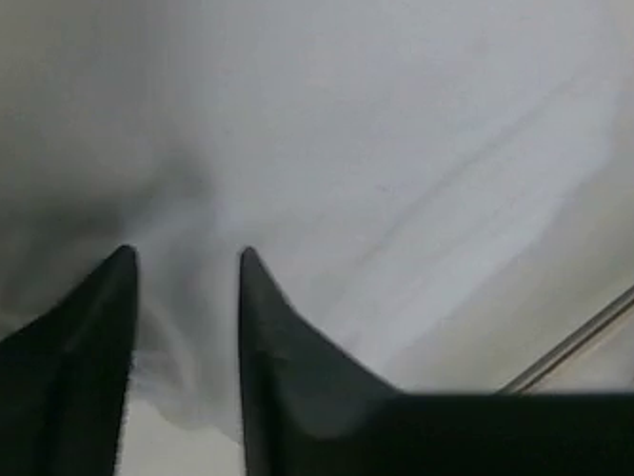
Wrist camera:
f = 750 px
Quick sanity check: the clothing at [328, 54] more than 8 centimetres out from the camera? Yes or no? yes
Between point [579, 19] and point [516, 337], what's closest to the camera? point [579, 19]
How far does the camera sit from point [562, 269]? A rough figure will do. Spell it out. thirty-seven centimetres
what's the gap in depth from point [198, 37] to point [440, 2]
A rough figure will do. Spell it out. four centimetres
Distance of point [412, 178] from the lens? A rough figure will do. Spell it out. twenty-four centimetres
